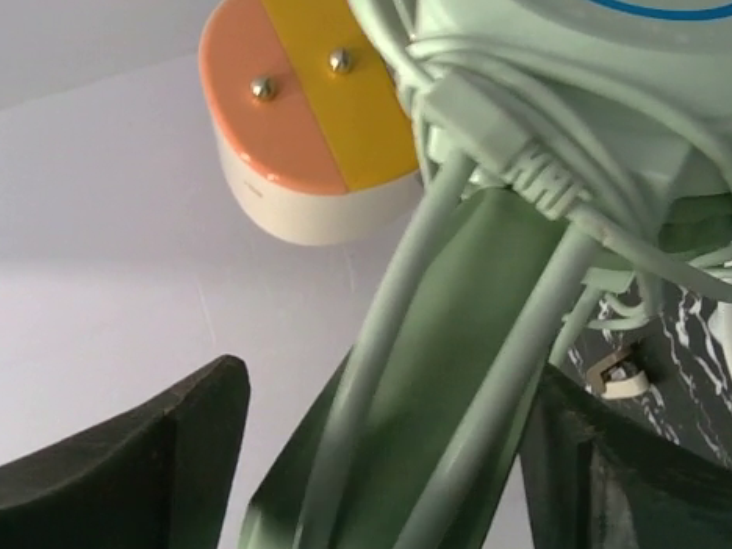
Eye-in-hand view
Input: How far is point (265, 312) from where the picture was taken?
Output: 87 cm
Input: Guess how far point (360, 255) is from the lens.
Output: 91 cm
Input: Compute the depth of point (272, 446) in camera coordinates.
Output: 85 cm
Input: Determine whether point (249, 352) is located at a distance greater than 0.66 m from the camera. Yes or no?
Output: Yes
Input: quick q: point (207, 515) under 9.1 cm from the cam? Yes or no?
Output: No
